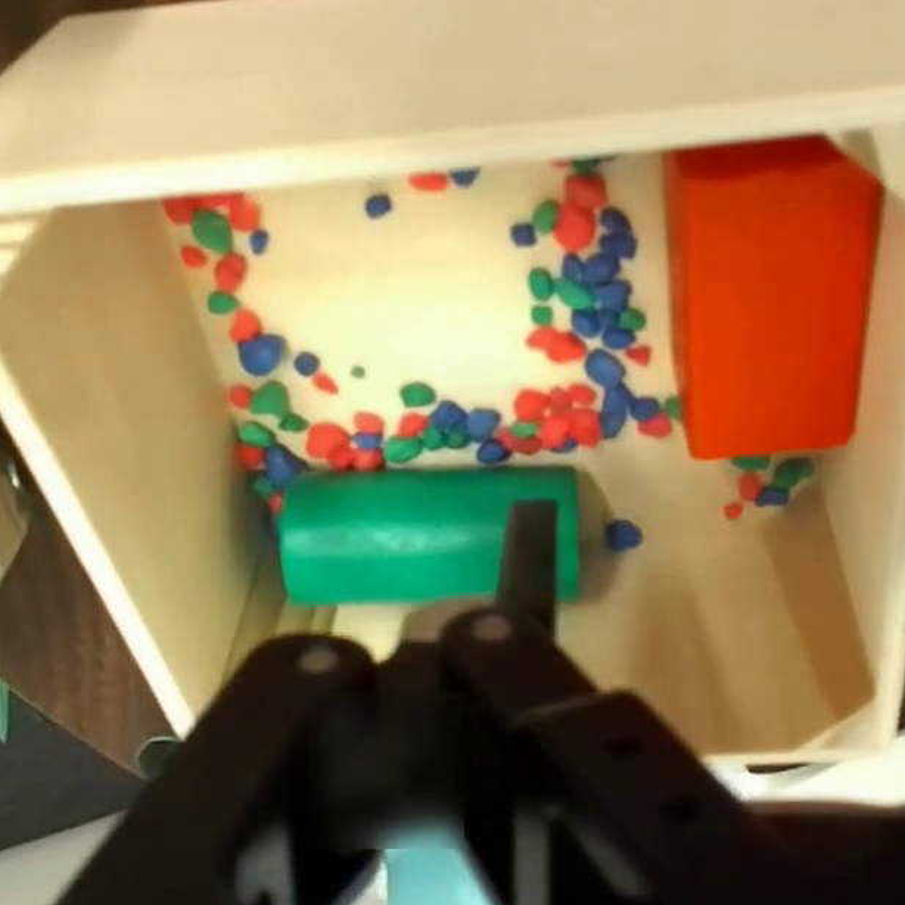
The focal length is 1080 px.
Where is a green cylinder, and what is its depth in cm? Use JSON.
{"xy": [372, 538], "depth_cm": 21.8}
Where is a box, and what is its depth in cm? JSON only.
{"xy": [482, 61], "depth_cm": 14.2}
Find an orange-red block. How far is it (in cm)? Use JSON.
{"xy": [777, 296], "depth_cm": 17.2}
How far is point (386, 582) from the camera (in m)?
0.222
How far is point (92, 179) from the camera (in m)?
0.129
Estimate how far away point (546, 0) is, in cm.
15.7
